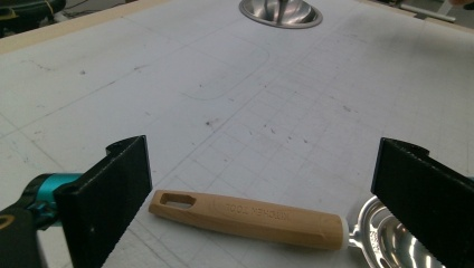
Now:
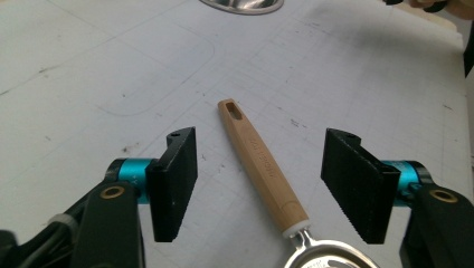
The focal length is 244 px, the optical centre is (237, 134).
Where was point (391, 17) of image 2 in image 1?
[425, 28]
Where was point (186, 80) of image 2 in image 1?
[249, 76]
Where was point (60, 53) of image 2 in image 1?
[147, 56]
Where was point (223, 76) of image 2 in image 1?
[279, 73]
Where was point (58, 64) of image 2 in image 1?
[147, 64]
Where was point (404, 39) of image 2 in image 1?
[440, 46]
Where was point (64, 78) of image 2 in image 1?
[153, 73]
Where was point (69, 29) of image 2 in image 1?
[151, 40]
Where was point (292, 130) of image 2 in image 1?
[345, 113]
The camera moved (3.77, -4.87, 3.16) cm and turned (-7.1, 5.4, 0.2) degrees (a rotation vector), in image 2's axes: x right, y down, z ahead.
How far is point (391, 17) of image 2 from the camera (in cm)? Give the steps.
Same point in image 1: (425, 28)
Lens distortion: small
With the camera's turn undone = (425, 28) rotated by (7.1, -5.4, -0.2) degrees = (400, -2)
Shift in y = -2 - 17 = -19 px
Pixels from centre = -2 - 134 = -136 px
Depth = (focal length × move down - pixels from centre × move ahead) / shift = (244 × (-4.87) - (-136) × 3.16) / (-19) = (-1188.28 - (-429.76)) / (-19) = -758.52 / (-19) = 39.9 cm
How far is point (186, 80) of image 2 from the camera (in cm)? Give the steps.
Same point in image 1: (249, 76)
Lens distortion: small
With the camera's turn undone = (249, 76) rotated by (7.1, -5.4, -0.2) degrees = (226, 43)
Shift in x = 226 - 186 = 40 px
Pixels from centre = 226 - 237 = -11 px
Depth = (focal length × move right - pixels from centre × move ahead) / shift = (244 × 3.77 - (-11) × 3.16) / 40 = (919.88 - (-34.76)) / 40 = 954.64 / 40 = 23.9 cm
